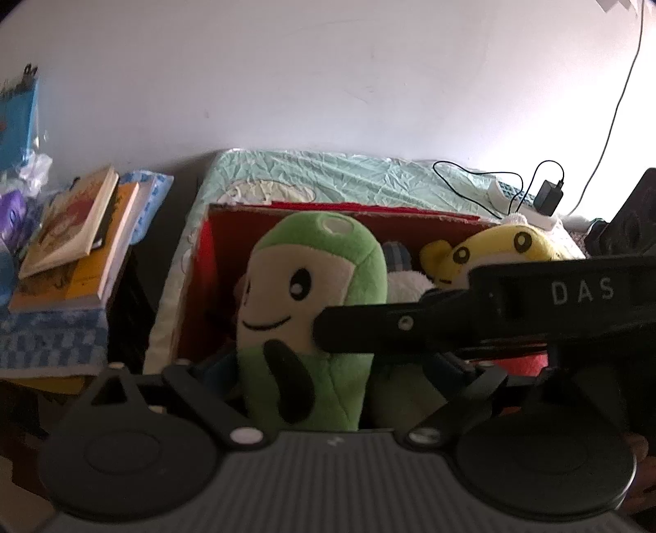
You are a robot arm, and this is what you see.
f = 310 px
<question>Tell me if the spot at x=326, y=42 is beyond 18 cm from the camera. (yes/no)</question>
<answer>Yes.</answer>
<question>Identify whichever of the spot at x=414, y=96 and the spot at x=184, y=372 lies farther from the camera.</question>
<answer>The spot at x=414, y=96.</answer>
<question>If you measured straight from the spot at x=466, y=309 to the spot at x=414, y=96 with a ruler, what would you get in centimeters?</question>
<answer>Around 58.1 cm.</answer>
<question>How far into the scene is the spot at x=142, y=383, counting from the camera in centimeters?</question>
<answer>Around 7.8 cm.</answer>
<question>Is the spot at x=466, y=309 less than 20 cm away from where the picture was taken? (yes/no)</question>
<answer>Yes.</answer>
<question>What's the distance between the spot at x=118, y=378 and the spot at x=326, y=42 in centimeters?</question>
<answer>Around 56.1 cm.</answer>
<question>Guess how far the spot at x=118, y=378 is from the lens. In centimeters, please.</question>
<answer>Around 7.3 cm.</answer>
